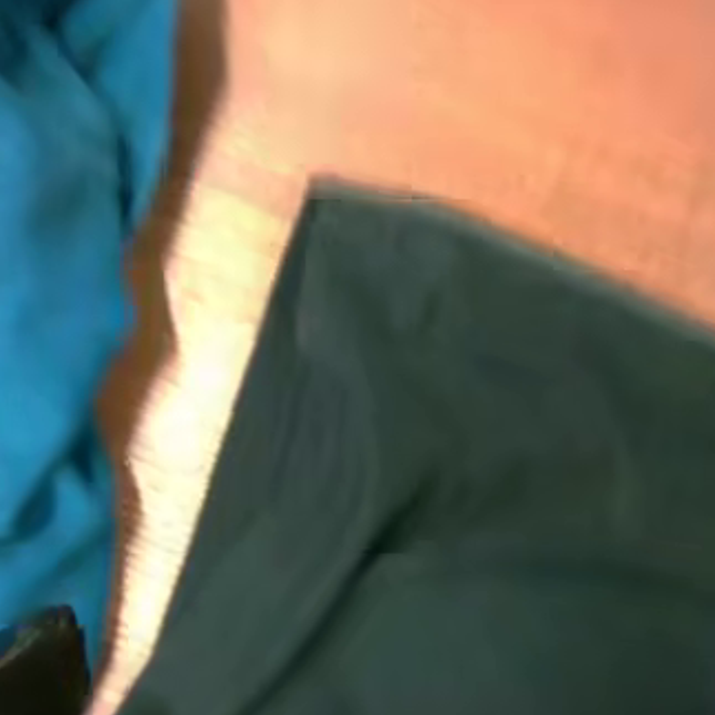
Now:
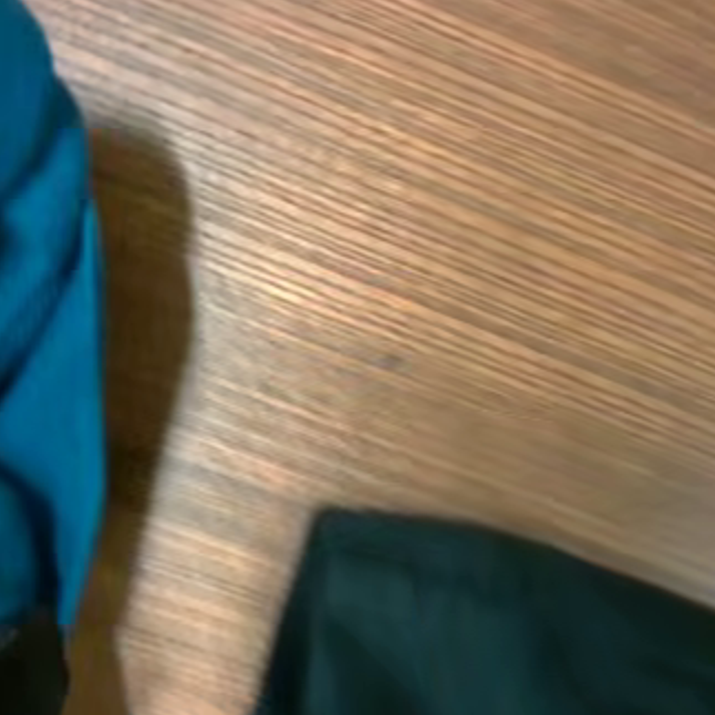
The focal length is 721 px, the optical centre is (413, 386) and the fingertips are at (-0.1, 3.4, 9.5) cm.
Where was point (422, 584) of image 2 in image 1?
[387, 246]
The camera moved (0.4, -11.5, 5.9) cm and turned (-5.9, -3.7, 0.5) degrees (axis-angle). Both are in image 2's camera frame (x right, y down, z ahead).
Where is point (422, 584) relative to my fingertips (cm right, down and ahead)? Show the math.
In image 1: (387, 246)
Lens distortion: small
With the camera's turn undone = (387, 246) rotated by (5.9, 3.7, -0.5) degrees = (432, 167)
Parallax in y = 167 - 584 = -417 px
Pixels from centre = 167 - 386 = -219 px
Depth = (focal length * move down - pixels from centre * move ahead) / parallax = (721 * (-11.5) - (-219) * 5.9) / (-417) = (-8291.5 - (-1292.1)) / (-417) = -6999.4 / (-417) = 16.8 cm
Right of the camera = (x - centre x) * depth / focal length = (422 - 413) * 16.8 / 721 = 0.2 cm
Down from the camera = (y - centre y) * depth / focal length = (584 - 386) * 16.8 / 721 = 4.6 cm
Offset = (right, down, depth) - fingertips = (0.2, 4.6, 16.8) - (-0.1, 3.4, 9.5) = (0.3, 1.2, 7.3) cm
Between the fingers? no
